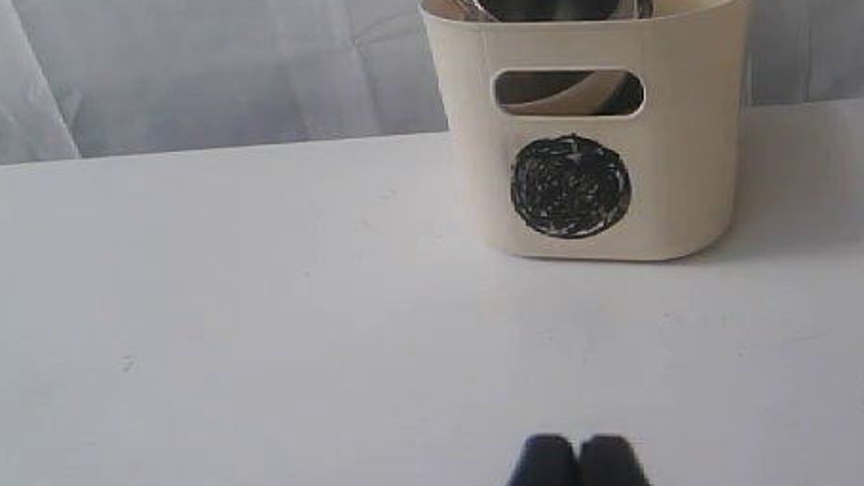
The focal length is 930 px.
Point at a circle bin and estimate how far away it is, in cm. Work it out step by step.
Position in the image: (633, 186)
Edge pixels: (441, 87), (739, 87)
Apparent span = 739 - 441 = 298 px
Physical span ~ 15.5 cm
Distance = focal length * physical span / apparent span = 930 * 15.5 / 298 = 48.4 cm
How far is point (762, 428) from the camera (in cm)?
39.9
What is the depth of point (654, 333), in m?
0.468
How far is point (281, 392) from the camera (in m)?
0.453
